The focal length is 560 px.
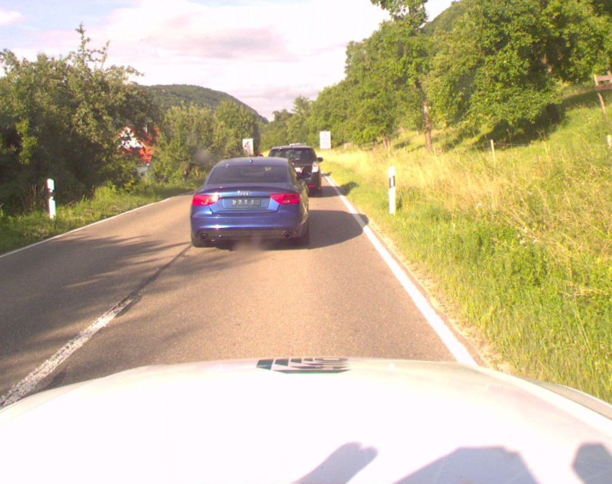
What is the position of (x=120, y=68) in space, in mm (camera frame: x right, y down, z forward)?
(-8615, -7875, 24735)

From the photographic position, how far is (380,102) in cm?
3854

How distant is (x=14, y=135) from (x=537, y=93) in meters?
18.1

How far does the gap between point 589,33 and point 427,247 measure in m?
15.8

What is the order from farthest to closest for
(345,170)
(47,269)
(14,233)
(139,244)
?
1. (345,170)
2. (14,233)
3. (139,244)
4. (47,269)

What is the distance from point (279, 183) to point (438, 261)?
96.8 inches

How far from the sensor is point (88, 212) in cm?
1368

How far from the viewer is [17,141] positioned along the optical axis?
51.8 ft

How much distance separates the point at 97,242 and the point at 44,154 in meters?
7.91

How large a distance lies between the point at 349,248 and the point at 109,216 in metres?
7.91

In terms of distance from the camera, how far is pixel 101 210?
14.4 meters

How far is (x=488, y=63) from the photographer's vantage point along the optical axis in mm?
20468

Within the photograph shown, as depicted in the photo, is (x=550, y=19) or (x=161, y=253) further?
(x=550, y=19)

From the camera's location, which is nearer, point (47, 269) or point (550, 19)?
point (47, 269)

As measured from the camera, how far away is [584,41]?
63.4 feet

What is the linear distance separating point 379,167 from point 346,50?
836 inches

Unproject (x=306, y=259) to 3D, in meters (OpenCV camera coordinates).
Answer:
(-0.01, 0.21, 7.84)

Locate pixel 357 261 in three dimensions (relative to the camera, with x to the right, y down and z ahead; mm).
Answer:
(675, 230, 7658)

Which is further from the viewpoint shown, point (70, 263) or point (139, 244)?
point (139, 244)

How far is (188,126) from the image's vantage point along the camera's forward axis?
42.6m

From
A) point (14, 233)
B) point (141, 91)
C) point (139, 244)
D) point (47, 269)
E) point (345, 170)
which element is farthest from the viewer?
point (345, 170)

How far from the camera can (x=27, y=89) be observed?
16317 millimetres

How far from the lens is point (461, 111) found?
21.3m
